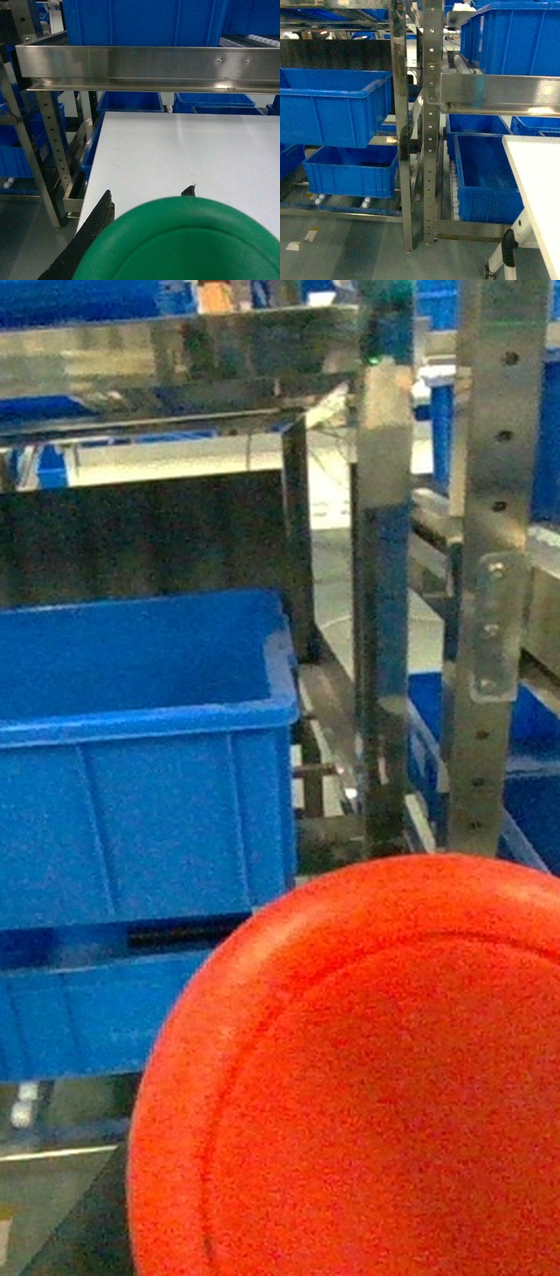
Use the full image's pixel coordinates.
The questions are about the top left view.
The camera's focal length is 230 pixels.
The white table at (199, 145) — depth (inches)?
20.6 inches
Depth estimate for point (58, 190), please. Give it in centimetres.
123.5 centimetres
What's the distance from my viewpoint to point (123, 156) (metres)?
0.491 metres
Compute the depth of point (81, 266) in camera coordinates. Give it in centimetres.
6.0 centimetres
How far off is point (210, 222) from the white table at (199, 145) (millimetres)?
467 millimetres
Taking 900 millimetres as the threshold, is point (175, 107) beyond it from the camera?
yes
